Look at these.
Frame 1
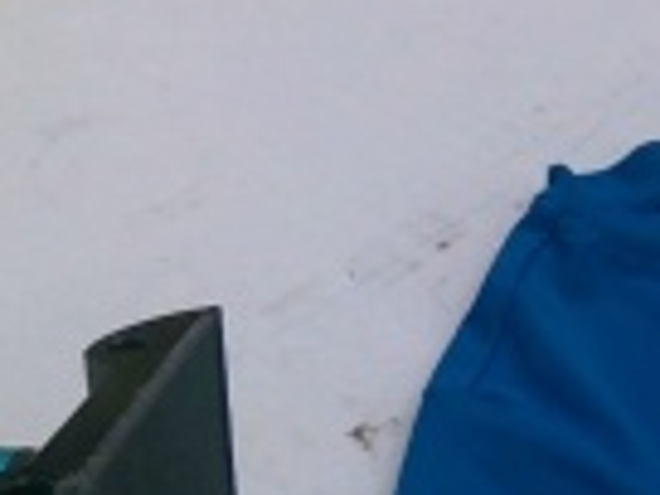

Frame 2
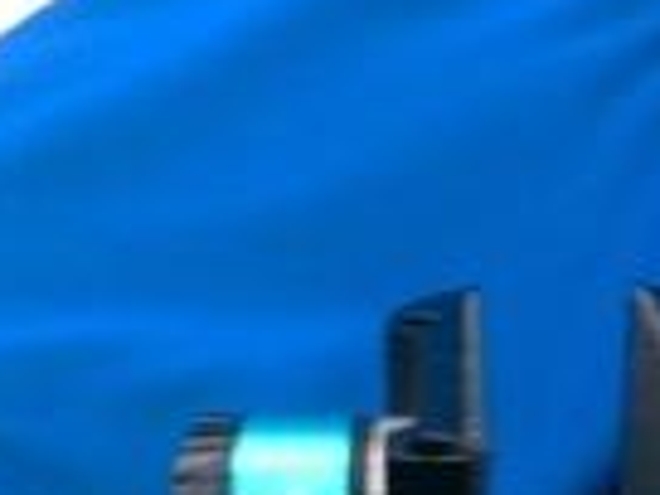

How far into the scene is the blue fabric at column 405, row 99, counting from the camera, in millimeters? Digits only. 178
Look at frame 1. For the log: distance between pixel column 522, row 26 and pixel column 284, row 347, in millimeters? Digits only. 193
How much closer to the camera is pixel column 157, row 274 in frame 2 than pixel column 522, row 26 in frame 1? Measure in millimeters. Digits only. 233
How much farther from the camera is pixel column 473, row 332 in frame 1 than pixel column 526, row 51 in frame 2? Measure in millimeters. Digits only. 95
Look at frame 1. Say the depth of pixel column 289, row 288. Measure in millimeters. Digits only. 292
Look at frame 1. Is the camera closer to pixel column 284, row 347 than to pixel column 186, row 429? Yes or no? No.
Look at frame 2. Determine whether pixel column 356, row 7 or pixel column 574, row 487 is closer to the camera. pixel column 574, row 487
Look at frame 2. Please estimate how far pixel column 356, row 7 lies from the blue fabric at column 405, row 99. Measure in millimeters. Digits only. 22
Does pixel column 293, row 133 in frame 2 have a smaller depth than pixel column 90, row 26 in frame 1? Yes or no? Yes.
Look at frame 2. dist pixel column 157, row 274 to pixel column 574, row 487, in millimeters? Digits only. 76
